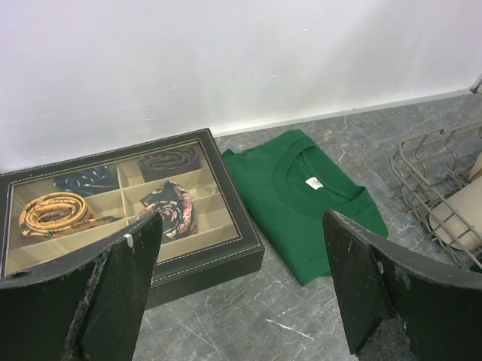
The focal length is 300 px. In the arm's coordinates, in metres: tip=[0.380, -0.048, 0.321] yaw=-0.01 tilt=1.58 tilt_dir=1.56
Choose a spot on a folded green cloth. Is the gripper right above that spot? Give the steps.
Folded green cloth: pixel (301, 203)
Going straight down, the gripper lands at: (235, 347)
Error right in the image ≈ 0.108 m
Error up in the image ≈ 0.213 m
Image right, in the arm's axes = (cos(yaw), sin(yaw)) = (cos(-0.01), sin(-0.01)) = (1.000, -0.010)
Image up, in the arm's axes = (-sin(yaw), cos(yaw)) = (0.010, 1.000)
Move = error right × image right + error up × image up = 0.108 × (1.000, -0.010) + 0.213 × (0.010, 1.000) = (0.110, 0.212) m
Goal = tip + move = (0.380, -0.048) + (0.110, 0.212) = (0.490, 0.164) m
Distance to move = √(0.110² + 0.212²) = 0.239 m
Lined up (within 0.02 m)? 0.239 ≥ 0.02, so no
